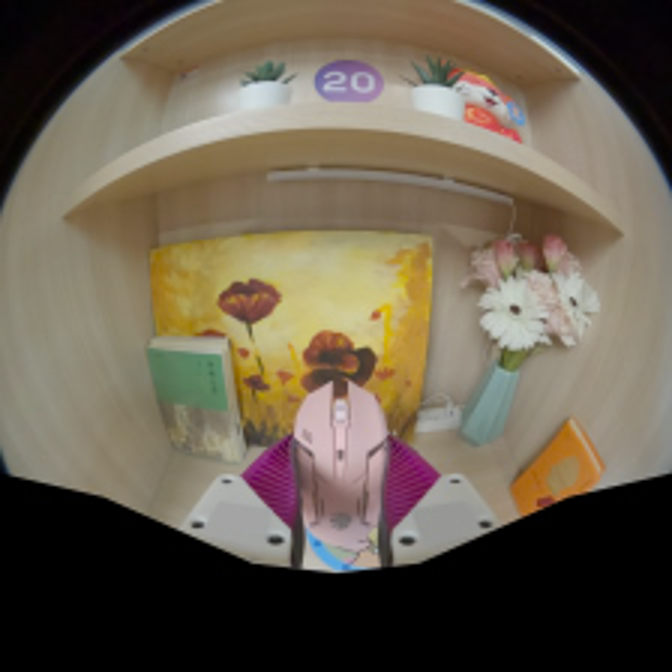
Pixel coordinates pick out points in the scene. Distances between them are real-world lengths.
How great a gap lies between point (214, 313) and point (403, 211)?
1.177ft

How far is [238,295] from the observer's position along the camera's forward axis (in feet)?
1.31

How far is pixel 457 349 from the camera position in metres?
0.51

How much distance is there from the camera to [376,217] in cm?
39.6

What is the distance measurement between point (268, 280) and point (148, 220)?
27.7cm

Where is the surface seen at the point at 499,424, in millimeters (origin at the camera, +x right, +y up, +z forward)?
(323, -177, 425)

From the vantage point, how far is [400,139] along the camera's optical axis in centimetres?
15.8

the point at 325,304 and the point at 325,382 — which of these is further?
the point at 325,382

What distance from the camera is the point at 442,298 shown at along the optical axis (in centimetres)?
46.2

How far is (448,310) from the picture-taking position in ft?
1.55

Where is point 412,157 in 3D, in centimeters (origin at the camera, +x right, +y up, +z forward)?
(8.1, 18.9, 22.3)

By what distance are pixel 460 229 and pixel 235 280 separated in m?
0.39

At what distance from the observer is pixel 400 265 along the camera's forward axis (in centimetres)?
38.0

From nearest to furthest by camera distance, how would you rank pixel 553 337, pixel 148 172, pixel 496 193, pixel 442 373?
pixel 148 172 < pixel 496 193 < pixel 553 337 < pixel 442 373

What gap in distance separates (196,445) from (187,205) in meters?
0.46

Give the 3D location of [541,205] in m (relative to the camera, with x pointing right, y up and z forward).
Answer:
(0.377, 0.238, 0.318)

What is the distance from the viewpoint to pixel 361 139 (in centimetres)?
17.0

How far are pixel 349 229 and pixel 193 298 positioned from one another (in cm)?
28.9

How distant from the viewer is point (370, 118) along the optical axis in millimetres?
134

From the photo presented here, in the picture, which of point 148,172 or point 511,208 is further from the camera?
point 511,208

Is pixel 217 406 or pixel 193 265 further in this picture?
pixel 217 406

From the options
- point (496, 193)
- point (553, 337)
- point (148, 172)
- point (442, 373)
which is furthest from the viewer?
point (442, 373)

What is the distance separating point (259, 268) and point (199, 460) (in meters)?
0.40
